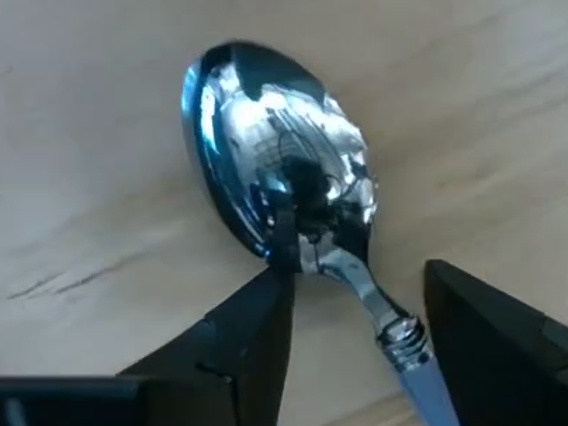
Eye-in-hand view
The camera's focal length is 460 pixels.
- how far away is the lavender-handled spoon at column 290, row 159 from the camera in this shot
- 91 millimetres
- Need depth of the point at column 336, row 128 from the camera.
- 90 millimetres
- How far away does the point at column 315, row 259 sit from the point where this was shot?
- 96 millimetres
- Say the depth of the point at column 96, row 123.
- 103 millimetres
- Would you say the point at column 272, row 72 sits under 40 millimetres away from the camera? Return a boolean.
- False
